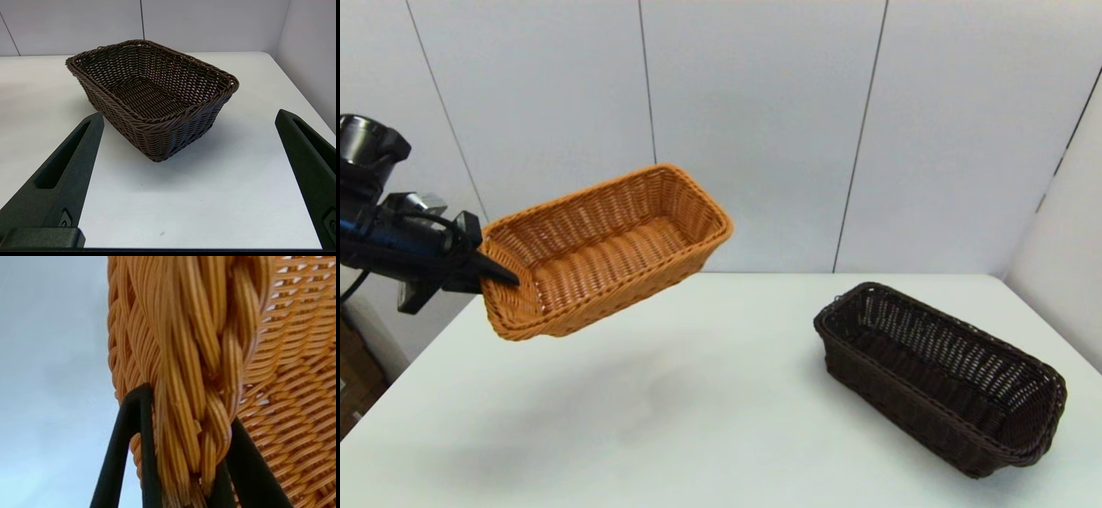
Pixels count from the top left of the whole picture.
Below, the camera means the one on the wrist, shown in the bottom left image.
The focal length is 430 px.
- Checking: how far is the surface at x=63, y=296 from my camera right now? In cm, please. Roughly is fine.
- 35 centimetres
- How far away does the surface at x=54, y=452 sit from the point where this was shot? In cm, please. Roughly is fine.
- 39 centimetres
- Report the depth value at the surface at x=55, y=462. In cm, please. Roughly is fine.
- 40 centimetres
